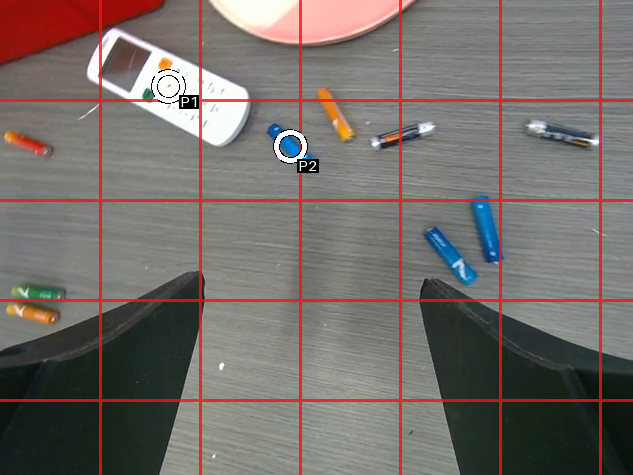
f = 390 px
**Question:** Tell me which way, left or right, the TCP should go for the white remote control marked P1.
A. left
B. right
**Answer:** A.

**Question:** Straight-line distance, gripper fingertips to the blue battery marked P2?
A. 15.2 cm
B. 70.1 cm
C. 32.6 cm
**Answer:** A.

